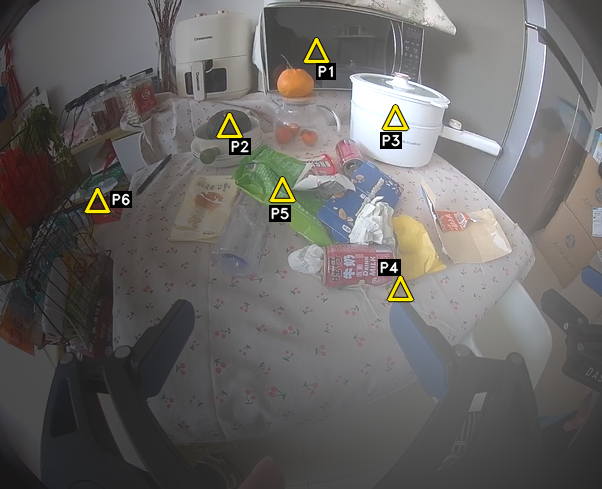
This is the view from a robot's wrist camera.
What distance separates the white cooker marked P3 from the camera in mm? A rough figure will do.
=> About 373 millimeters
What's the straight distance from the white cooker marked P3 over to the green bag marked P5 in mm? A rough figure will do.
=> About 275 millimeters
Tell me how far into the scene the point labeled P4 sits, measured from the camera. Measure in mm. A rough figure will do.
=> About 275 millimeters
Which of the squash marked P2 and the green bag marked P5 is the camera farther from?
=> The squash
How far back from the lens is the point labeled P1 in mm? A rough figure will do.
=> About 438 millimeters
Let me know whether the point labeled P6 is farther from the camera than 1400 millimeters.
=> No
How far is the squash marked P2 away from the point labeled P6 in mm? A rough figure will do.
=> About 733 millimeters
